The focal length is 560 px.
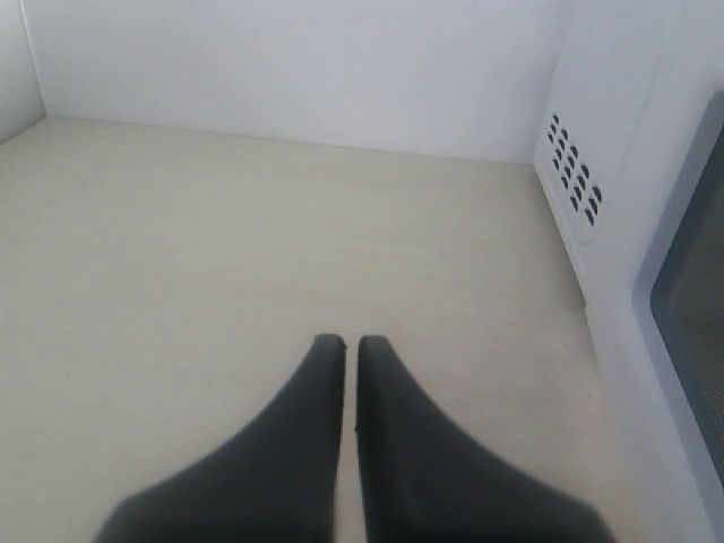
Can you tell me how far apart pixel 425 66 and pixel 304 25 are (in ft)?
0.441

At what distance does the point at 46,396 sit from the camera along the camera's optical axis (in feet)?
1.095

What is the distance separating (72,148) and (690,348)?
61.8 centimetres

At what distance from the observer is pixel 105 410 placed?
32.7cm

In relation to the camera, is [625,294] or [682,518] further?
[625,294]

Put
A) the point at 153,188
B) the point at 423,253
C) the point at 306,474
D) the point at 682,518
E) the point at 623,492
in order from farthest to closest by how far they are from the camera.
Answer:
the point at 153,188 → the point at 423,253 → the point at 623,492 → the point at 682,518 → the point at 306,474

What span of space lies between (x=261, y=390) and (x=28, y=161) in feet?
1.391

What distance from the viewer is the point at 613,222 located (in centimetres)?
36.8

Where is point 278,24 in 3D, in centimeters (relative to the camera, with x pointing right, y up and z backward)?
(-8.6, 23.5, -59.3)

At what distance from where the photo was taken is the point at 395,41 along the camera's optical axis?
583mm

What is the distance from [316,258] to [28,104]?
0.450m

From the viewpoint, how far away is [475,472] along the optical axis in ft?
0.206

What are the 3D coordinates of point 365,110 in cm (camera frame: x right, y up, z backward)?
(0.7, 15.4, -63.1)

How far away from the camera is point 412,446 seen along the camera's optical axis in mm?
70

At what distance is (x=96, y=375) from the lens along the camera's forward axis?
349 mm

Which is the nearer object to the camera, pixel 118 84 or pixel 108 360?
pixel 108 360

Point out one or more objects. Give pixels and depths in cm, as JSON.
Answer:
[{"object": "beige table", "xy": [227, 250], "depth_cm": 47.1}]

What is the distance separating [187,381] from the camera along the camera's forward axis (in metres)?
0.348
